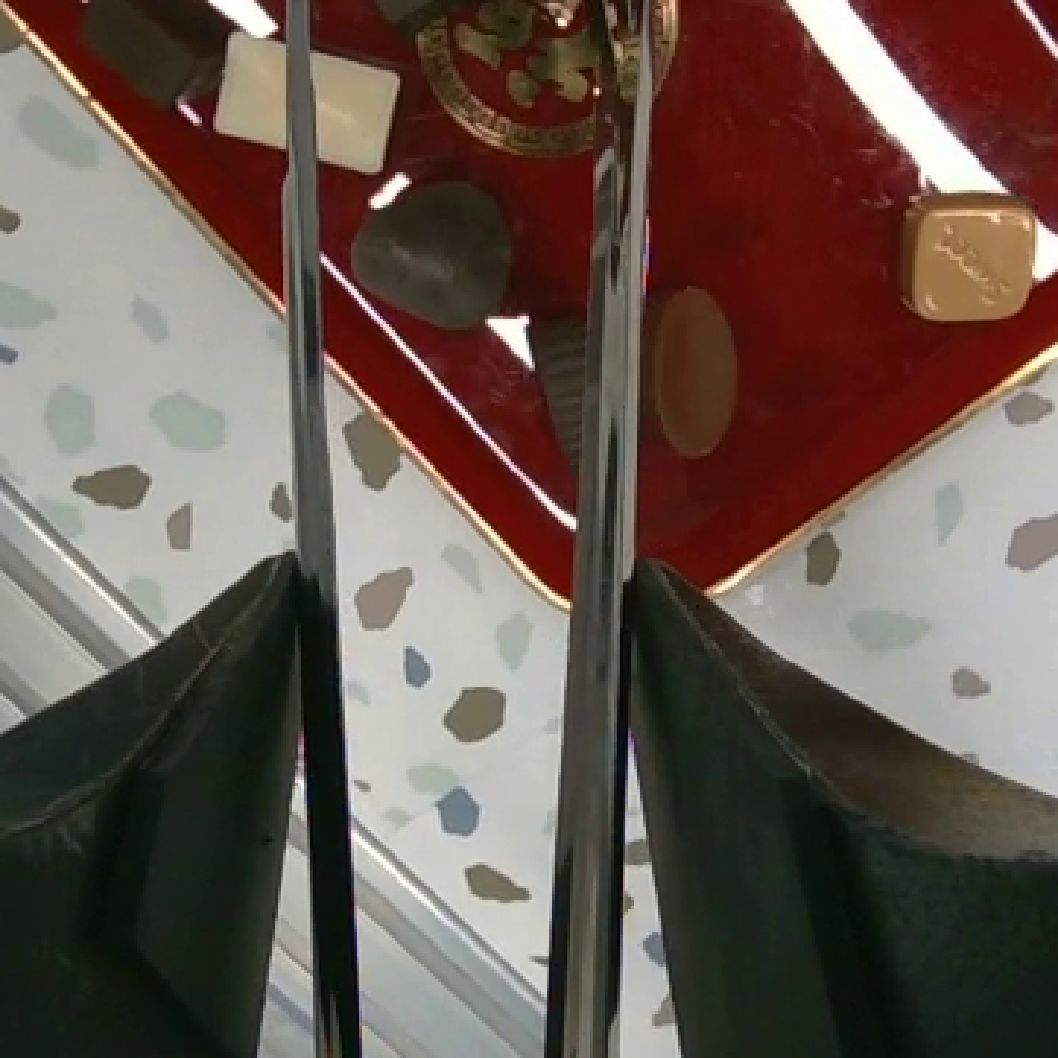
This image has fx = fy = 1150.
### After rotating the image 360 degrees, does the brown disc appear to the left of the light brown cube near column 968, row 252?
yes

### If I tell someone standing where the camera is to look left of the cream-white bar to find the brown disc, is that correct advice?
no

